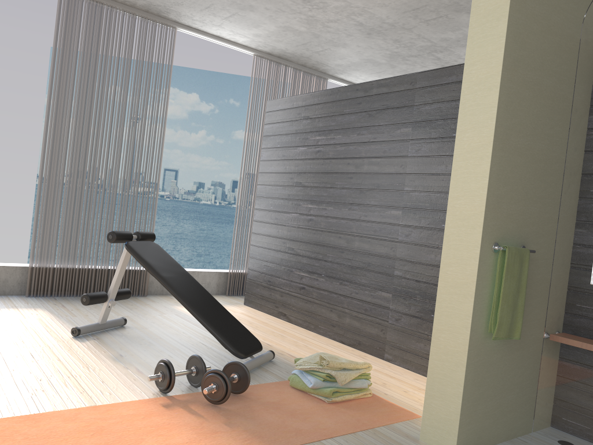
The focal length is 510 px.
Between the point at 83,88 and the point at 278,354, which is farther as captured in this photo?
the point at 83,88

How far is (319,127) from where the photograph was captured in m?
4.62

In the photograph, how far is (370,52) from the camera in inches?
210

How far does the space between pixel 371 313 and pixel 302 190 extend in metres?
1.39

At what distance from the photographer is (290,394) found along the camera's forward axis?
2846mm

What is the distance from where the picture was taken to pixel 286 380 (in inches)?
121

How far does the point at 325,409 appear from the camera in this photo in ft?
8.83

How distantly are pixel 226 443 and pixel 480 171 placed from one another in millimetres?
1622

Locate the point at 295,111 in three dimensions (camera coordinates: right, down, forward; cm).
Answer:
(-1, -107, 494)

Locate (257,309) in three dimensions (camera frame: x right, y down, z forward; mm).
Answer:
(-387, 876, 5162)

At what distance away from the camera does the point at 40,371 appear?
9.06ft

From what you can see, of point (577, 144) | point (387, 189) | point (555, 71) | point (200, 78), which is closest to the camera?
point (577, 144)

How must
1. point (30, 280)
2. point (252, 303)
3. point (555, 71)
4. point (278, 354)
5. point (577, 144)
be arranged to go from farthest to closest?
point (252, 303)
point (30, 280)
point (278, 354)
point (555, 71)
point (577, 144)

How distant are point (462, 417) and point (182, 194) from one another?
107ft

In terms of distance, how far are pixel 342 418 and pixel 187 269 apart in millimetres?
3399

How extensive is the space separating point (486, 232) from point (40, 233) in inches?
152

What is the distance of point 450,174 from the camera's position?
3.49 meters

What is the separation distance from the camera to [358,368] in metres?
2.94

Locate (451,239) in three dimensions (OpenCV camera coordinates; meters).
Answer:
(0.73, 0.08, 2.40)

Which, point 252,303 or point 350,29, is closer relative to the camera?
point 350,29

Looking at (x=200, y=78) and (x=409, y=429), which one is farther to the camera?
(x=200, y=78)

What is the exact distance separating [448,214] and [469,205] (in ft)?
0.39

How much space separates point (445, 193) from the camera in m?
3.50
